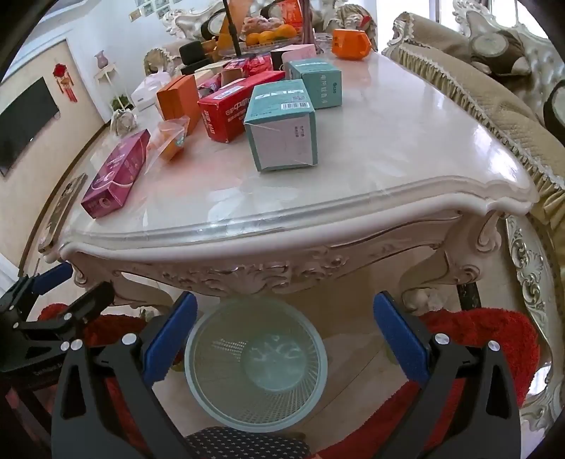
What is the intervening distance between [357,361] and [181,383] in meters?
0.515

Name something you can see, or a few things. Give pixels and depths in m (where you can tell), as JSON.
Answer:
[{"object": "teal box", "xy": [283, 127], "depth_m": 0.131}, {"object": "red rug", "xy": [511, 332]}]

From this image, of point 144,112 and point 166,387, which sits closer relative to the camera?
point 144,112

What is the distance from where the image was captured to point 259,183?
0.161 metres

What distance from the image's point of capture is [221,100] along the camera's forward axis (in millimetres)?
166

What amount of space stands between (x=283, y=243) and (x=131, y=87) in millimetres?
3878

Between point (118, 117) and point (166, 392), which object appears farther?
point (166, 392)

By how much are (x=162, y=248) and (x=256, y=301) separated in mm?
248

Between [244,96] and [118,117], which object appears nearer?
[244,96]

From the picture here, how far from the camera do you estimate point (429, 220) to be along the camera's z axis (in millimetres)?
213

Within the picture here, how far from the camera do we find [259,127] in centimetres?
13.0

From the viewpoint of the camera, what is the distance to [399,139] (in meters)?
0.173

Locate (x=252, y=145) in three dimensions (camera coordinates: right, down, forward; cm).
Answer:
(-2.4, -6.1, 14.3)

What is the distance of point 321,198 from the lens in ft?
0.475

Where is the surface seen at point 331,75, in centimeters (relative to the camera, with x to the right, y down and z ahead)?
(4.9, -17.0, 18.7)

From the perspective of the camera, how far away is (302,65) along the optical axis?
0.202 m

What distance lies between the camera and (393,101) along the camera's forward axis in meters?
0.226

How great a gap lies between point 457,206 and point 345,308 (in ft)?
1.533
